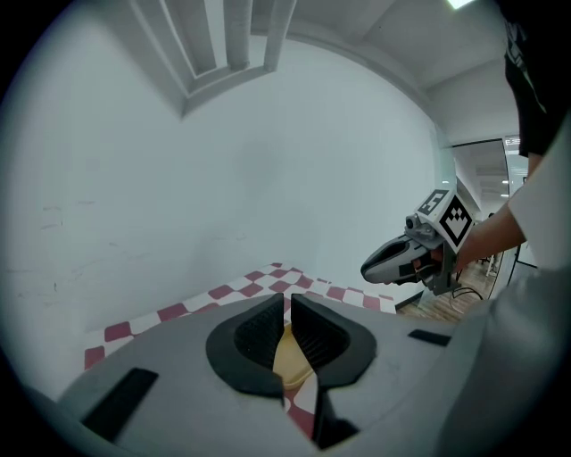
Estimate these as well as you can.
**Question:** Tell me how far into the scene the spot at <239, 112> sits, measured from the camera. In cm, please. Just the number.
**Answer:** 61.6

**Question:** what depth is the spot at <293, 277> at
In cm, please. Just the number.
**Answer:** 60.4

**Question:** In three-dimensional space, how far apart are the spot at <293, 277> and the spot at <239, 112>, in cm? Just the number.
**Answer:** 95.4

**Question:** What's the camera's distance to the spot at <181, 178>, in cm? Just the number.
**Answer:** 61.0

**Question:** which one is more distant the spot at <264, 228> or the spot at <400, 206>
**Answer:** spot at <400, 206>

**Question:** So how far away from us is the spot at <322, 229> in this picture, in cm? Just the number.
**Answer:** 82.8

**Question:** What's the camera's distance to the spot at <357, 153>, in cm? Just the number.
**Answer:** 80.4

